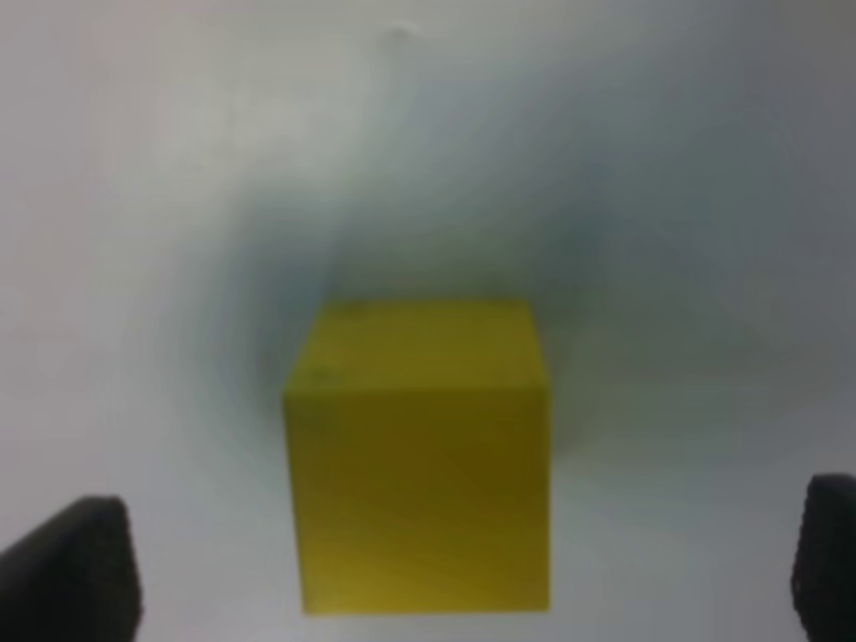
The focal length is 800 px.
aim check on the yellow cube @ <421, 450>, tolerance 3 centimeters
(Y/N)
Y
